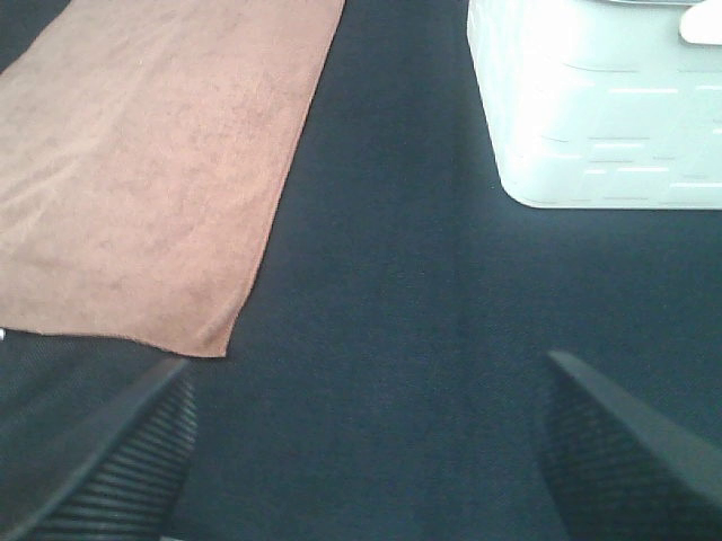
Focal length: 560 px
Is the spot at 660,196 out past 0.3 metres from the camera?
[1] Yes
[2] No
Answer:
1
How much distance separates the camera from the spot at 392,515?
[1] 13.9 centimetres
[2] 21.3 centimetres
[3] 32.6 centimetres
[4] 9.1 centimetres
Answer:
3
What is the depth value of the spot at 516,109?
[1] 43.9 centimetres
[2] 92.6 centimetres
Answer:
1
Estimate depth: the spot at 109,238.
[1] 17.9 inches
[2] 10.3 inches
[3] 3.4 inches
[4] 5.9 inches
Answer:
1
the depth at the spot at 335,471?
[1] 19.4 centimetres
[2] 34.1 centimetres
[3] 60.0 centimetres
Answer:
2
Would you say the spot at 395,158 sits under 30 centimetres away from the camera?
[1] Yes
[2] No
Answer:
2
